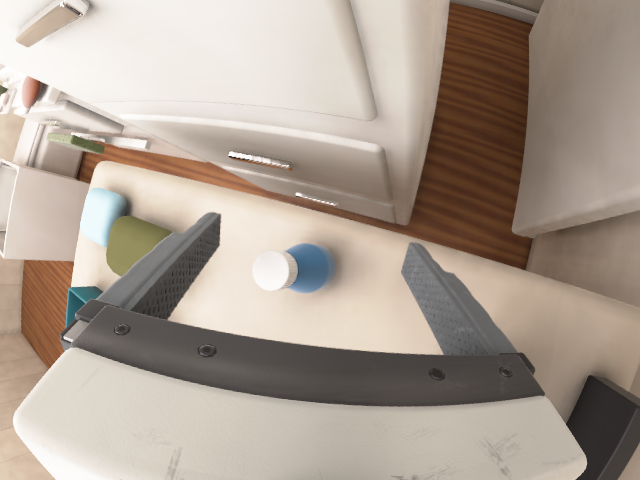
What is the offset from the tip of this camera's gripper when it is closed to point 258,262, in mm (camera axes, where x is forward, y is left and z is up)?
(-15, 35, -12)

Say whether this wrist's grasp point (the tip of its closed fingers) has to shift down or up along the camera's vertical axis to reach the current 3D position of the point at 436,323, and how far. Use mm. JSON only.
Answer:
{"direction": "down", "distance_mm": 40}

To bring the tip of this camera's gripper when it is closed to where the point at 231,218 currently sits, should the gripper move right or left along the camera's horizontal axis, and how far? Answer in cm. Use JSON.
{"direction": "left", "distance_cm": 8.9}

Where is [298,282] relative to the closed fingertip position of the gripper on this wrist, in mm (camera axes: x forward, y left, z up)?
(8, 11, -27)

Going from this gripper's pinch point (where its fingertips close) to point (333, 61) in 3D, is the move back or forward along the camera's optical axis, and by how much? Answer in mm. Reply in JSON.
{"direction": "back", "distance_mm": 24}

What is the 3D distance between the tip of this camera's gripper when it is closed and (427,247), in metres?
0.12

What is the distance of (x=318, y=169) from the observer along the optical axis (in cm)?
54.8

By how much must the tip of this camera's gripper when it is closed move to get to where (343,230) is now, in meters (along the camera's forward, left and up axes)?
(0.076, -0.026, 0.011)

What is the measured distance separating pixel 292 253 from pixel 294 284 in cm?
2.2

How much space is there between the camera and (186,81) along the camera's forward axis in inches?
10.63

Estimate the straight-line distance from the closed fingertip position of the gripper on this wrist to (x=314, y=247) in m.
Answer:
0.04

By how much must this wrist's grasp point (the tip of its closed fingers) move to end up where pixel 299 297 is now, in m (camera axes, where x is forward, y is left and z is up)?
(0.081, 0.015, -0.052)

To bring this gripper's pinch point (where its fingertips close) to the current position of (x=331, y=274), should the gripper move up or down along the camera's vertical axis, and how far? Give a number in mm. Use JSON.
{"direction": "down", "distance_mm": 27}

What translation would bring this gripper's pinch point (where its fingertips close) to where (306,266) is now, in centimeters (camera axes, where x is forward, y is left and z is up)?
(1.1, 0.6, -1.6)

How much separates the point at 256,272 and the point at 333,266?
3.61 inches

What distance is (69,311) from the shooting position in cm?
32.8

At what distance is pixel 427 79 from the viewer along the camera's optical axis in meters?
0.21

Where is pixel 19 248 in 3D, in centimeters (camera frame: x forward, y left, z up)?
(112.5, 164.6, -4.7)

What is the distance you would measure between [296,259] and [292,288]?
0.098 feet

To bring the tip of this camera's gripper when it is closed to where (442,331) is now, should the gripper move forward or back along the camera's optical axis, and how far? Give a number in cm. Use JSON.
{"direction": "back", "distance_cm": 6.9}
